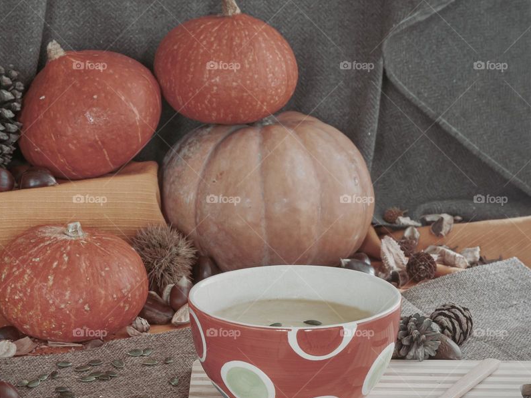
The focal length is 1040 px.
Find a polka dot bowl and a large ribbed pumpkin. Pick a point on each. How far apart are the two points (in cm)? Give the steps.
Polka dot bowl: at (294, 352), depth: about 61.8 cm
Large ribbed pumpkin: at (268, 191), depth: about 102.6 cm
Difference in the image plane: about 11.4 cm
Depth difference = 102.6 - 61.8 = 40.8 cm
Distance = sqrt(difference in the image plane^2 + depth difference^2) = sqrt(11.4^2 + 40.8^2) = 42.4 cm
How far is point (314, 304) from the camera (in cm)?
68.2
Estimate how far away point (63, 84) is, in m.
1.005
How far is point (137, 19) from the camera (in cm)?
110.1
